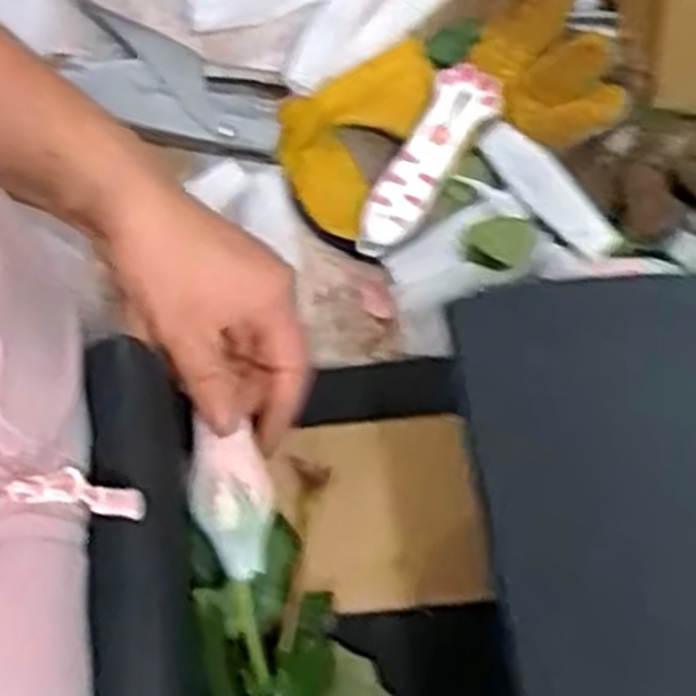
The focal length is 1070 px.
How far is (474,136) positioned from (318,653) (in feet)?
0.866

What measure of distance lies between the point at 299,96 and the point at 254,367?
0.166 m

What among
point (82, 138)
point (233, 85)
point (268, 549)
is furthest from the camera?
point (233, 85)

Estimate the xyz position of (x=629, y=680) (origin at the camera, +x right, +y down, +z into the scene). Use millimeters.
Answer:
(90, 104, 370)

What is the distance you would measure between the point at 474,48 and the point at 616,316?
0.838ft

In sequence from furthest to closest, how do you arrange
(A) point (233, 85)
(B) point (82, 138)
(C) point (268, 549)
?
(A) point (233, 85)
(C) point (268, 549)
(B) point (82, 138)

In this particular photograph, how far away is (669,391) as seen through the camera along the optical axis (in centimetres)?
38.8

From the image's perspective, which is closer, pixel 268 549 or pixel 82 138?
pixel 82 138

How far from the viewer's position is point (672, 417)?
0.388 meters

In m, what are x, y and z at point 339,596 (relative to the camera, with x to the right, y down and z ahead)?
(-0.004, 0.107, 0.500)

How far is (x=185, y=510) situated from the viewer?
0.464m

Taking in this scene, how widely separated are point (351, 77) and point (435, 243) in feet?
0.340

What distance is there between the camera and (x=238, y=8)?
1.954 feet

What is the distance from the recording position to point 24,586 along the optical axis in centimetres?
29.9

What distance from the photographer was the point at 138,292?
45.5cm

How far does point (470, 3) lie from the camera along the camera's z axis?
58.2 centimetres

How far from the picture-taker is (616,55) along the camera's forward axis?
60.3 centimetres

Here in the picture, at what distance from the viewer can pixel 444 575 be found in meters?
0.499

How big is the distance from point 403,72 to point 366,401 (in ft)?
0.624

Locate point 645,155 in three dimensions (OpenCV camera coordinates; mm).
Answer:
(159, -103, 568)

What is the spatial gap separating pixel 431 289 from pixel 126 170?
0.629 ft
